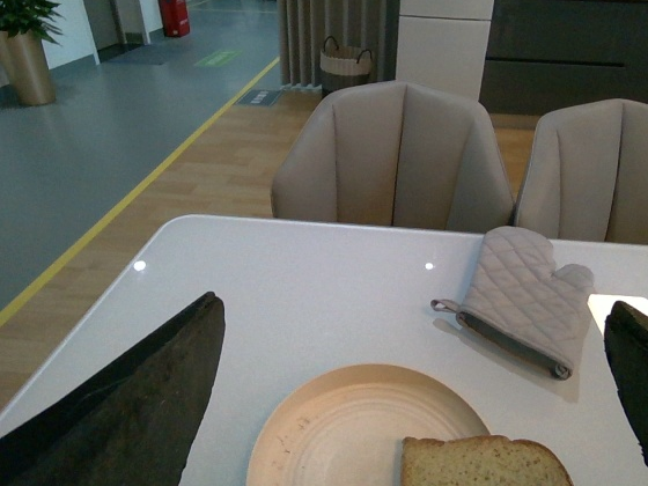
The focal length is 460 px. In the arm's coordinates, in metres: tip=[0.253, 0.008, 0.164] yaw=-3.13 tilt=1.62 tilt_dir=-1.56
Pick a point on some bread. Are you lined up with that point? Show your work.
Bread: at (481, 459)
Where the gripper would land if lowered straight down: below the picture
Gap right in the picture ≈ 0.095 m
Gap up in the picture ≈ 0.168 m
Picture right, in the arm's axes = (cos(yaw), sin(yaw)) = (cos(-3.13), sin(-3.13)) = (-1.000, -0.012)
Picture up, in the arm's axes = (-sin(yaw), cos(yaw)) = (0.012, -1.000)
Move = gap right * picture right + gap up * picture up = 0.095 * (-1.000, -0.012) + 0.168 * (0.012, -1.000) = (-0.093, -0.169) m
New position = tip + move = (0.253, 0.008) + (-0.093, -0.169) = (0.160, -0.161) m
Length of the move = sqrt((-0.093)^2 + (-0.169)^2) = 0.193 m
Lined up (within 0.02 m)? 0.193 >= 0.02, so no
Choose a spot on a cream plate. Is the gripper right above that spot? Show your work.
Cream plate: at (338, 431)
Where the gripper would land if lowered straight down: below the picture
Gap right in the picture ≈ -0.028 m
Gap up in the picture ≈ 0.223 m
Picture right, in the arm's axes = (cos(yaw), sin(yaw)) = (cos(-3.13), sin(-3.13)) = (-1.000, -0.012)
Picture up, in the arm's axes = (-sin(yaw), cos(yaw)) = (0.012, -1.000)
Move = gap right * picture right + gap up * picture up = -0.028 * (-1.000, -0.012) + 0.223 * (0.012, -1.000) = (0.031, -0.223) m
New position = tip + move = (0.253, 0.008) + (0.031, -0.223) = (0.284, -0.215) m
Length of the move = sqrt(0.031^2 + (-0.223)^2) = 0.225 m
Lined up (within 0.02 m)? 0.225 >= 0.02, so no
